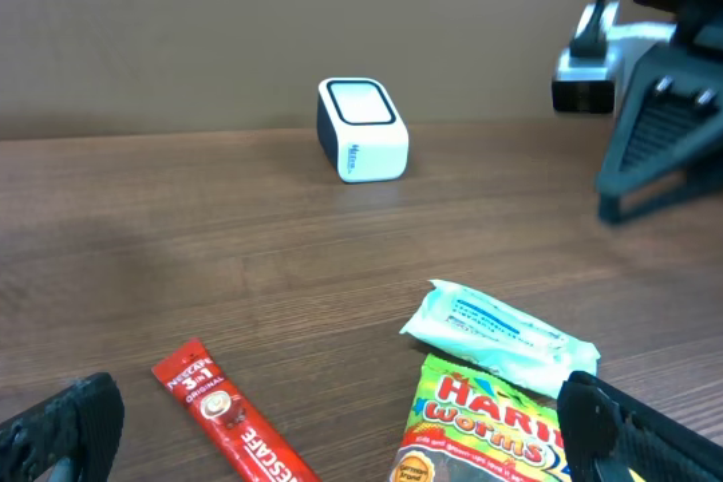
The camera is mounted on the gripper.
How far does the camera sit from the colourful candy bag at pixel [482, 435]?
roughly 24.0 cm

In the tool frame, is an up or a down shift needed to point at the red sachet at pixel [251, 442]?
down

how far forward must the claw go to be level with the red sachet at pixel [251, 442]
roughly 9.7 cm

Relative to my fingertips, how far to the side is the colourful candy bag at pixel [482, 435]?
right: 7.7 cm

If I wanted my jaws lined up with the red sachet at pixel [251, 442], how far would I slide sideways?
left: 5.2 cm

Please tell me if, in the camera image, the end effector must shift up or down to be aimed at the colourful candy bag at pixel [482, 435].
down

